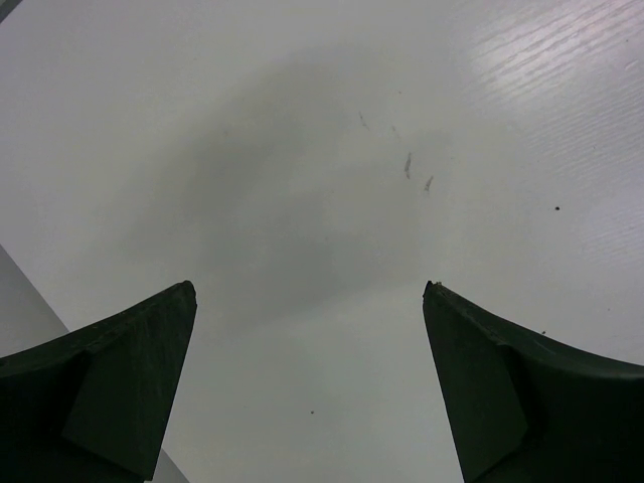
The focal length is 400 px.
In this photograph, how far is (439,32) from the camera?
0.701 feet

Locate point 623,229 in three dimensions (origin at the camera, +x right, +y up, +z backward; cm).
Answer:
(17.5, 0.7, -23.0)

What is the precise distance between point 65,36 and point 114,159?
84mm

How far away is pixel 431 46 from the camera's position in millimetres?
217

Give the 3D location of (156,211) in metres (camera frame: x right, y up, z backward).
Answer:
(-0.129, 0.023, -0.300)

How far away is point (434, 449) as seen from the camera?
32.6cm

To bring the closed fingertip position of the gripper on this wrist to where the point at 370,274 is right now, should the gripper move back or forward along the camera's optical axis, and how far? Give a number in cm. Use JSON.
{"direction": "forward", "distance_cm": 12.9}

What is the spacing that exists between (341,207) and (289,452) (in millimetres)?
247

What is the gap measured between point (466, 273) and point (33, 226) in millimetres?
353

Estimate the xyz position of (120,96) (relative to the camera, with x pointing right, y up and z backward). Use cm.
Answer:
(-14.2, 10.1, -27.1)

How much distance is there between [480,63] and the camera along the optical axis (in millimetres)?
215

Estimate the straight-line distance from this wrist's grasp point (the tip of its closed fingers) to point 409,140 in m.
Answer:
0.133

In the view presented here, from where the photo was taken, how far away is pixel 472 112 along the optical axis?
225 mm

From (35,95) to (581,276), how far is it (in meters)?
0.397

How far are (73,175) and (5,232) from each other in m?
0.105

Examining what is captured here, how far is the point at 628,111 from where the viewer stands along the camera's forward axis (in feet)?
0.681

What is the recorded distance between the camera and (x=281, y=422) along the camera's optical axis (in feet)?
1.164

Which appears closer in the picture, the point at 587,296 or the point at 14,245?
the point at 587,296

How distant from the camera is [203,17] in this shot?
0.784 feet

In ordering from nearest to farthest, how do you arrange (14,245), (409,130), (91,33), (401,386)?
(409,130) → (91,33) → (401,386) → (14,245)

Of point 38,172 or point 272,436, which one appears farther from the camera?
point 272,436

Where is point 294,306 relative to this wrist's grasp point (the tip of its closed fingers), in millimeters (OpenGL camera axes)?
(-17, -31, -154)

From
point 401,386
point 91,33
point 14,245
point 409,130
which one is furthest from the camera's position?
point 14,245

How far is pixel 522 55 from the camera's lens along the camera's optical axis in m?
0.209

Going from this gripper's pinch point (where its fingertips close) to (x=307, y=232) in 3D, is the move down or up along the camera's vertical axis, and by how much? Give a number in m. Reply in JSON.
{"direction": "up", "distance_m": 0.025}

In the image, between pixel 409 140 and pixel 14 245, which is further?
pixel 14 245

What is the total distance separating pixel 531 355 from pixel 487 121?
0.595 feet
